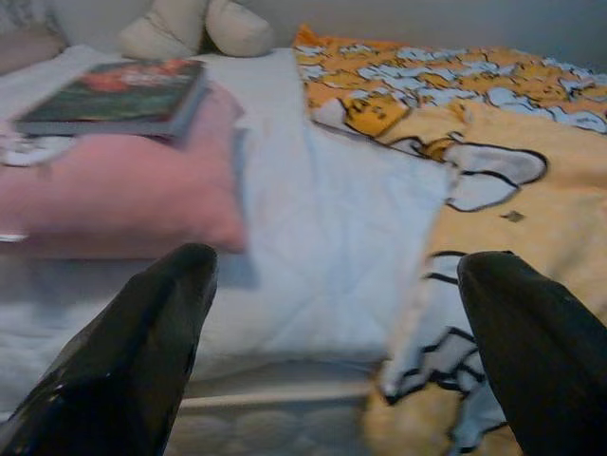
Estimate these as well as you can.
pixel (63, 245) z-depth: 31.4 cm.
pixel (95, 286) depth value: 36.2 cm.
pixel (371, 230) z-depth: 42.0 cm.
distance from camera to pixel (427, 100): 78.0 cm.
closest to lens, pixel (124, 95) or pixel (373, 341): Pixel (373, 341).
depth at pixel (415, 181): 50.2 cm.
